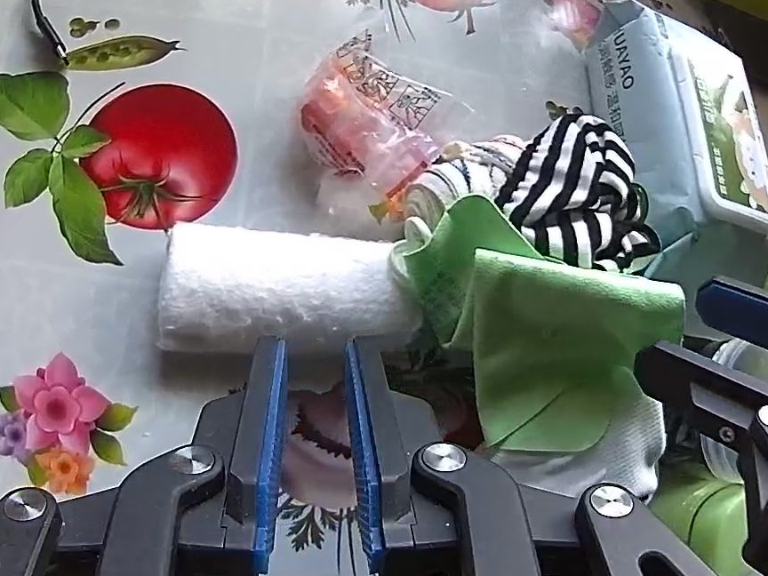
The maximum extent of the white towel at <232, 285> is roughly ninety-five millimetres.
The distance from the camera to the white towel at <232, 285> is one hundred ninety-six millimetres.
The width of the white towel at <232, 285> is forty-one millimetres.
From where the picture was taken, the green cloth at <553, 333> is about one hundred eighty-three millimetres away.
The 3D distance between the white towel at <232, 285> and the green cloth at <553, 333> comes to one hundred nineteen millimetres.
